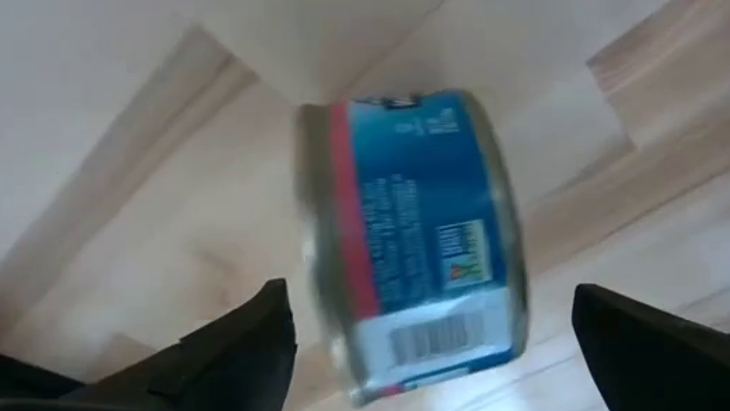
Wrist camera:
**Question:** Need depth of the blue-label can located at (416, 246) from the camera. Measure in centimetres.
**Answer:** 9.0

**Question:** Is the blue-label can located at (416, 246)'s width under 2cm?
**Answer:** No

